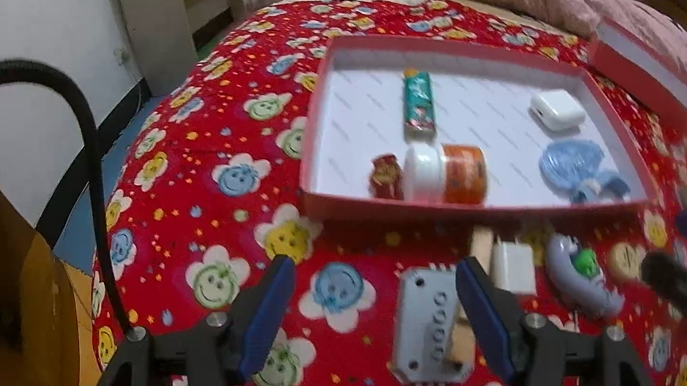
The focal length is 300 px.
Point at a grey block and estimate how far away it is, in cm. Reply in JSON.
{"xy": [427, 329], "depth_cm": 13.6}
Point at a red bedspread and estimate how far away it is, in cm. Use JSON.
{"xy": [203, 192], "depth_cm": 18.0}
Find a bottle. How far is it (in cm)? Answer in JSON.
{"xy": [446, 174], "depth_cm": 15.1}
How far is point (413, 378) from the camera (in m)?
0.12
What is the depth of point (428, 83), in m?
0.24
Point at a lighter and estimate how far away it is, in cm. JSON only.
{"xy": [419, 101], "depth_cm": 22.4}
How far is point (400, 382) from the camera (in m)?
0.13
